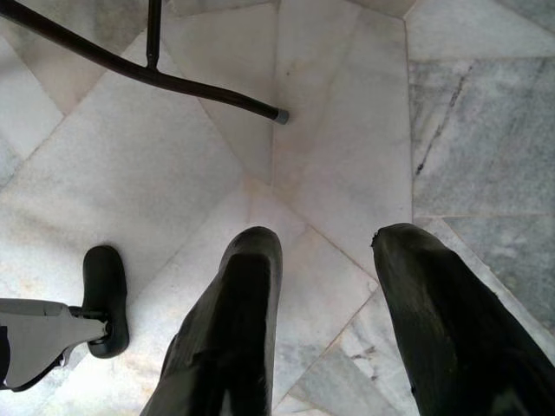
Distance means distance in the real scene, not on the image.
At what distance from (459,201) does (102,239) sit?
65.5cm

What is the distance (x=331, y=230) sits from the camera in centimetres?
62.6

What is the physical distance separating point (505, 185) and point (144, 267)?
0.673 m

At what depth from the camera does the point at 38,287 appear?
65.1 cm

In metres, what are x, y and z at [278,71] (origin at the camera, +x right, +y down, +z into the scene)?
(0.003, -0.239, 0.634)

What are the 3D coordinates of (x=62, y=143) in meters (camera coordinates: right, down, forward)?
(-0.393, -0.111, 0.642)

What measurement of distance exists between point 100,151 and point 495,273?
75.3 centimetres

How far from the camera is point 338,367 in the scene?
24.94 inches

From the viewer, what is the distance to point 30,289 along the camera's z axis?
65.1 centimetres

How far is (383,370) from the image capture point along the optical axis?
2.071 feet

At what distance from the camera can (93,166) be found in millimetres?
643

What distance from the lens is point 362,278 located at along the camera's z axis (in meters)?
0.638

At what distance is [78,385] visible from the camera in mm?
649

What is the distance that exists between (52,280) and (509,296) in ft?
2.752

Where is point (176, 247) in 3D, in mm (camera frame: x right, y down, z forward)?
(-185, 80, 645)

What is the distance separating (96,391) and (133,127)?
0.489 metres

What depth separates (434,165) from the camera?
637 millimetres

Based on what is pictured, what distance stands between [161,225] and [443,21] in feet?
2.094
